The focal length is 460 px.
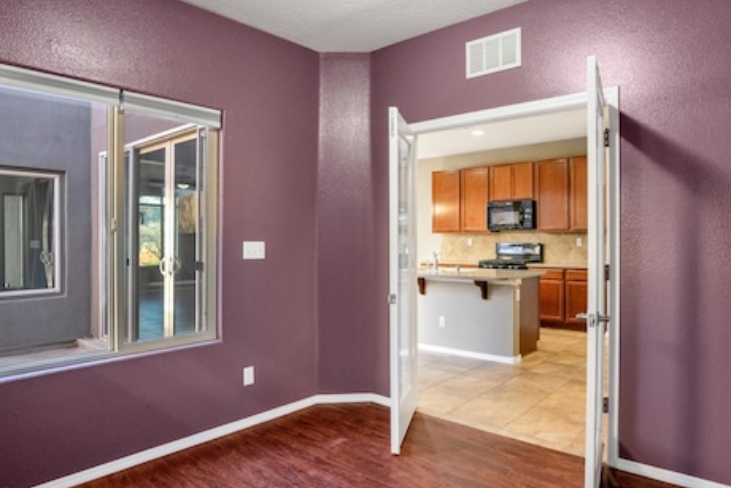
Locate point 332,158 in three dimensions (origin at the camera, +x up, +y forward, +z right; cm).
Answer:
(68, 369, -24)

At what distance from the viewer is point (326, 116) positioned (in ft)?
12.1

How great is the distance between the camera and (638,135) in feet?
7.72

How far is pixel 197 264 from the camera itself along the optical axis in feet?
10.8

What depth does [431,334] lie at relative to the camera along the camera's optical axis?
527 centimetres

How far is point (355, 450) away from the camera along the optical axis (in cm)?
281

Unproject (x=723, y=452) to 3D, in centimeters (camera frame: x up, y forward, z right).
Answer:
(-103, 209, 178)

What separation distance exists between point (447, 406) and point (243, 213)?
206cm

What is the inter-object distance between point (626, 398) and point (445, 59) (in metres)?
2.45

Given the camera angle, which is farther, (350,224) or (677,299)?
(350,224)

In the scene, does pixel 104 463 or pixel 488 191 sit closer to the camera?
pixel 104 463

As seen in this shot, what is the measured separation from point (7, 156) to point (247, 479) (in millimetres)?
4391

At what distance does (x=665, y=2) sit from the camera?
225 centimetres

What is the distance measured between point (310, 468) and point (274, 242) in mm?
1543

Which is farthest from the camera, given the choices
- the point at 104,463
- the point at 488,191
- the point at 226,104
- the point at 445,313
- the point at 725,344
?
the point at 488,191

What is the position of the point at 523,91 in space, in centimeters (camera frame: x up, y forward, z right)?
(96, 277, 100)

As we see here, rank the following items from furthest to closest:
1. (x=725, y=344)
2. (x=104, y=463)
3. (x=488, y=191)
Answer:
(x=488, y=191) > (x=104, y=463) > (x=725, y=344)

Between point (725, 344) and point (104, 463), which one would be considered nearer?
point (725, 344)

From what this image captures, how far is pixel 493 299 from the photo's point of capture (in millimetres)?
4714

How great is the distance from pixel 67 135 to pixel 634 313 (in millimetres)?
5761

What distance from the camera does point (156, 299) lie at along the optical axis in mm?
3566

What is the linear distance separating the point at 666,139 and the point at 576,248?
4445 millimetres

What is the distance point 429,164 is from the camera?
26.8 ft
